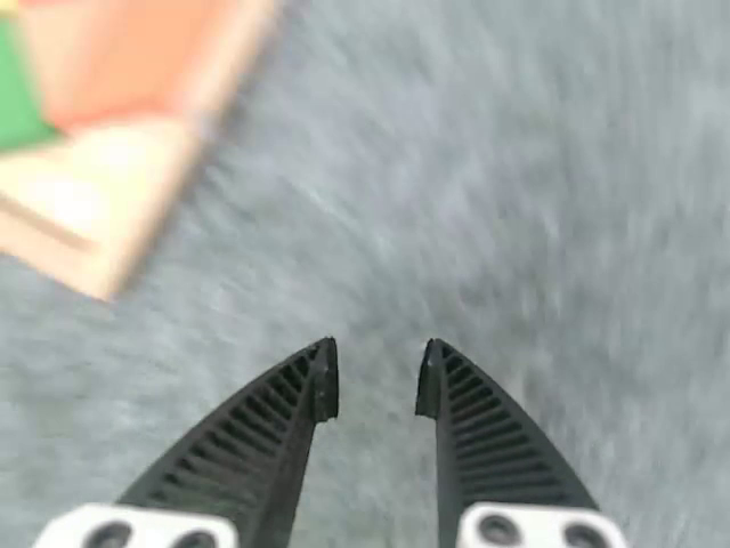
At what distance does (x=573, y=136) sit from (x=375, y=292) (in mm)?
89

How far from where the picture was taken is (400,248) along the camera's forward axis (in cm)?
17.1

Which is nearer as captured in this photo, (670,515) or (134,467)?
(134,467)

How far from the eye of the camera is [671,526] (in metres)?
0.181

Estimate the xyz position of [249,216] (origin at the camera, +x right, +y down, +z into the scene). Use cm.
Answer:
(-4.1, -1.9, 16.4)

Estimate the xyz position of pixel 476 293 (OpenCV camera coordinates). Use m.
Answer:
(0.033, 0.007, 0.174)

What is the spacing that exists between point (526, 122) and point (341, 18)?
0.071 meters

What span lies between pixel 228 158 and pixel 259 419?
0.313ft

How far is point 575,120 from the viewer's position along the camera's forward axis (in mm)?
181

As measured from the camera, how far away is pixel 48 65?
0.149 meters

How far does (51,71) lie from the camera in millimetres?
149

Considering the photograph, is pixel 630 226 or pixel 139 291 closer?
pixel 139 291

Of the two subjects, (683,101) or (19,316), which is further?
(683,101)

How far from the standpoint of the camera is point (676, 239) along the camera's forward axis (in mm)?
186

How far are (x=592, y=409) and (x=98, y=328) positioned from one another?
0.164m

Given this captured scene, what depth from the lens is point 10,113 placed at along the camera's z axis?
147 millimetres

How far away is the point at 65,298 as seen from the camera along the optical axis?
0.512ft

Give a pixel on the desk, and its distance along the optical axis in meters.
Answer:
(513,172), 0.178 meters
